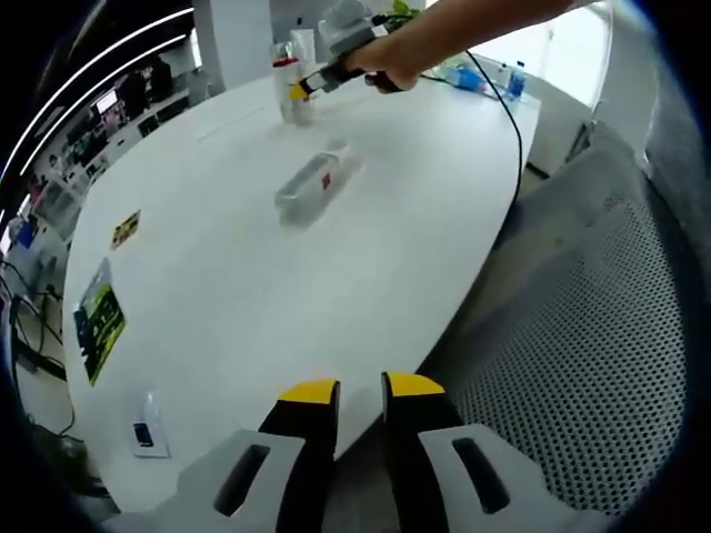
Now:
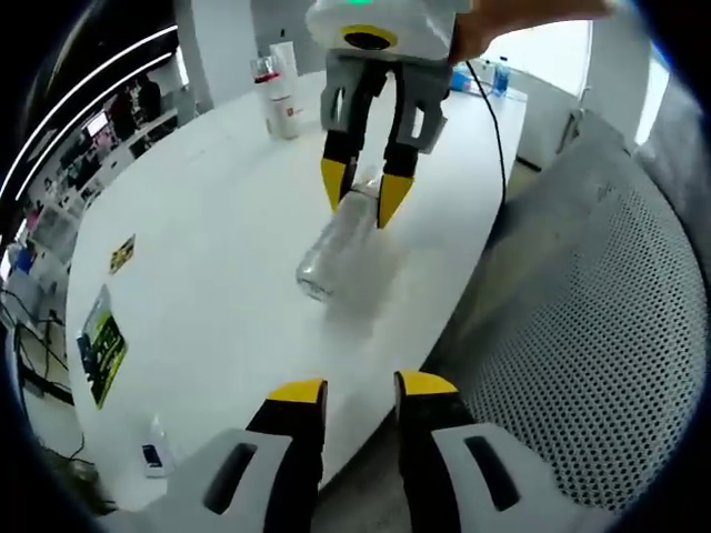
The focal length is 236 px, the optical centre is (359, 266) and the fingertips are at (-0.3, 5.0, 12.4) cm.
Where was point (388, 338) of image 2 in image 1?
[388, 331]
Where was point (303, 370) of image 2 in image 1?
[305, 360]
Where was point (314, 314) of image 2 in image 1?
[317, 304]
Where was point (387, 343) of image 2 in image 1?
[386, 337]
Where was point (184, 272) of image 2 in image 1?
[187, 251]
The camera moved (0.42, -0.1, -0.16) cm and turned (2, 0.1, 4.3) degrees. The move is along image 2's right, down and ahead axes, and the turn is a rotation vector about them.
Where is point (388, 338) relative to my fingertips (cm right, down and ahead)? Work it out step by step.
In image 1: (388, 331)
Lens distortion: small
Without the rotation = (388, 331) rotated by (-2, -0.1, -4.3) degrees = (393, 338)
Disparity in x = 393 - 388 = 5 px, too small to triangulate
Depth ~ 16.1 cm
Right of the camera ~ 2.0 cm
Down from the camera ~ 5.1 cm
Offset = (right, down, depth) - fingertips = (2.0, 5.1, 16.1) - (-0.3, 5.0, 12.4) = (2.3, 0.1, 3.7) cm
Between the fingers? no
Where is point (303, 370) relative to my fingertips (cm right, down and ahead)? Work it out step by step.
In image 1: (305, 360)
Lens distortion: small
Without the rotation = (305, 360) rotated by (-2, -0.1, -4.3) degrees = (311, 374)
Disparity in x = 311 - 303 = 8 px, too small to triangulate
Depth ~ 14.9 cm
Right of the camera ~ -3.9 cm
Down from the camera ~ 7.2 cm
Offset = (right, down, depth) - fingertips = (-3.9, 7.2, 14.9) - (-0.3, 5.0, 12.4) = (-3.6, 2.2, 2.5) cm
Between the fingers? no
